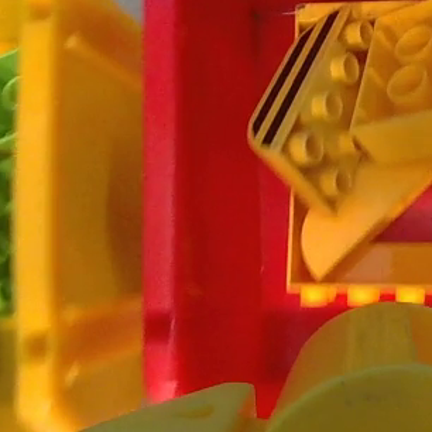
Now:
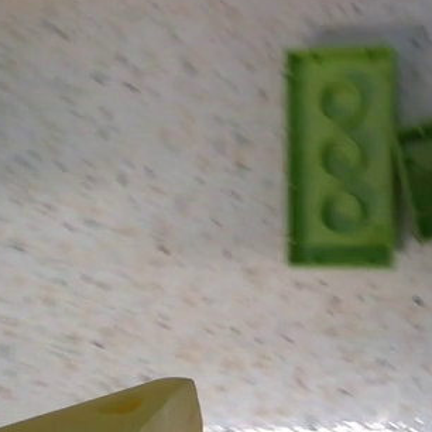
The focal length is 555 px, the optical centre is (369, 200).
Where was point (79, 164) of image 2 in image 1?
out of view
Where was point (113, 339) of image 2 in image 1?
out of view
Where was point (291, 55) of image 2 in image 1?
out of view
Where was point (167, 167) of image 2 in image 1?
out of view
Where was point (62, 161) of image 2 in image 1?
out of view
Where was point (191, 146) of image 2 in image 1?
out of view
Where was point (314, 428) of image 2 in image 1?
out of view
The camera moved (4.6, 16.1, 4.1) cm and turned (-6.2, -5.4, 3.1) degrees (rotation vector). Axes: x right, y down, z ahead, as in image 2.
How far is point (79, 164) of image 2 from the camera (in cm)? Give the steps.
Same point in image 1: out of view, so can't triangulate
Depth ≈ 18.5 cm
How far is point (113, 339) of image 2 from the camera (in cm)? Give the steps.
Same point in image 1: out of view, so can't triangulate
Depth ≈ 18.4 cm
